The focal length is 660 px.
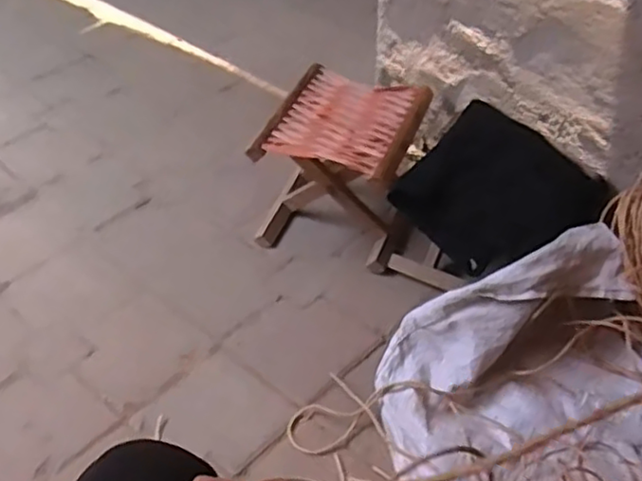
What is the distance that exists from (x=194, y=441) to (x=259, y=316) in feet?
0.91

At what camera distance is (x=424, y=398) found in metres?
1.03

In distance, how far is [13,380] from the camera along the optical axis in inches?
43.84

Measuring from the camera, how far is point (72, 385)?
110.3cm

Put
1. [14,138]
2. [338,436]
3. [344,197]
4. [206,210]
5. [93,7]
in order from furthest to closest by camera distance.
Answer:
[93,7] > [14,138] > [206,210] > [344,197] > [338,436]

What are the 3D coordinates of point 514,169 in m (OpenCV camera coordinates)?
(0.338, -0.122, 1.157)

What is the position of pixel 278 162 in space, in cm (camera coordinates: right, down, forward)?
(-9.6, -17.6, 151.9)

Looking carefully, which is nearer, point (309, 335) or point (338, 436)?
point (338, 436)

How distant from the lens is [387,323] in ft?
3.92

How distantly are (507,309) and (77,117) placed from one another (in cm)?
122.0

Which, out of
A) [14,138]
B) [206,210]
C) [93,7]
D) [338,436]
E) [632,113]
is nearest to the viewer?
[338,436]

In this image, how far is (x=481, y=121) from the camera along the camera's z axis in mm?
1187

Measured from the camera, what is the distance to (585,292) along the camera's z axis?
42.04 inches

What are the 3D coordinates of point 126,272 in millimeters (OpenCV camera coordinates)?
(-377, 63, 1295)

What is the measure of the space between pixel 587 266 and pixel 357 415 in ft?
1.44

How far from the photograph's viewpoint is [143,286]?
4.169ft

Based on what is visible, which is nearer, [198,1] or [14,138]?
[14,138]

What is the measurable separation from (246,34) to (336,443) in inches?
54.41

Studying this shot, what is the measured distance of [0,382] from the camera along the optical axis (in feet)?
3.65

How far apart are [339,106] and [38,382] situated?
2.431ft

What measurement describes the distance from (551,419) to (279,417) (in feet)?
1.42

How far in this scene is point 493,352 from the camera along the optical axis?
1050 millimetres

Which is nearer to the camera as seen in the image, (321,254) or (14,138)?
(321,254)
